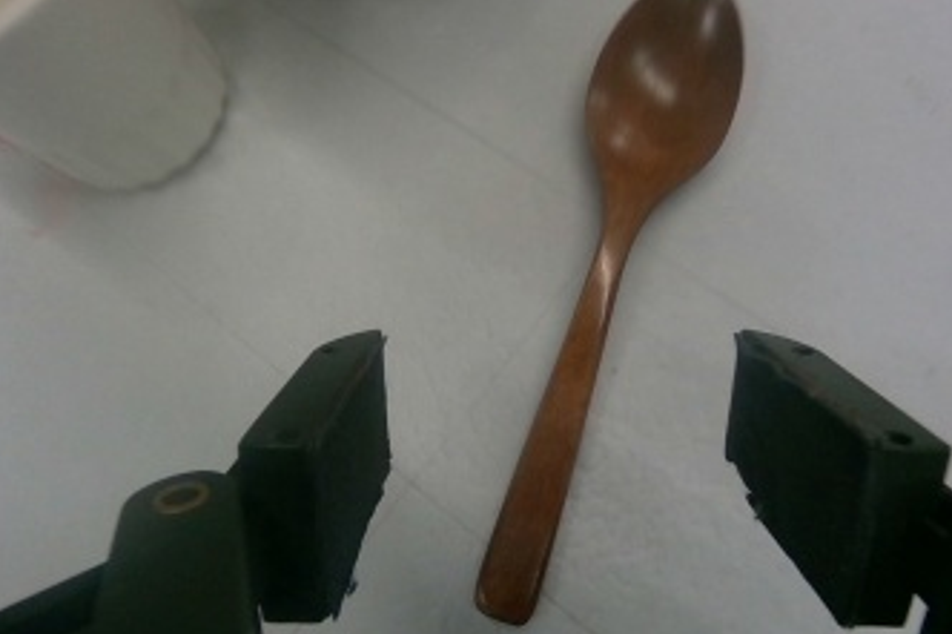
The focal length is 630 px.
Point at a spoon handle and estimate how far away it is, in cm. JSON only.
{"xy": [511, 572], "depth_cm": 15.7}
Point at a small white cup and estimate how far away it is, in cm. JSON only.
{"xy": [87, 76], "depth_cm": 15.3}
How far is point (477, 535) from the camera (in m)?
0.167
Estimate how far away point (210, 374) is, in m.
0.184
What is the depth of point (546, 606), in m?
0.161
